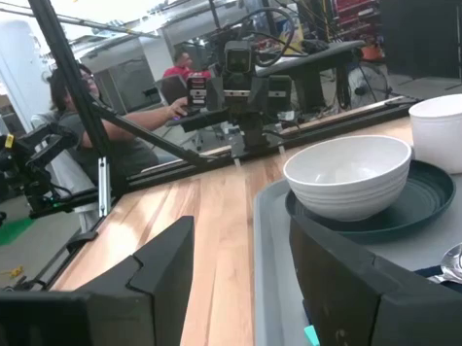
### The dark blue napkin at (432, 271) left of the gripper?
no

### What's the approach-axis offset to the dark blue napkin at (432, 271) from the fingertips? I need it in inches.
about 5.6 in

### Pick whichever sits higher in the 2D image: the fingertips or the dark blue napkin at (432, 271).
the fingertips

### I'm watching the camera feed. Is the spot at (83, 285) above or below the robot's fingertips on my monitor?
below

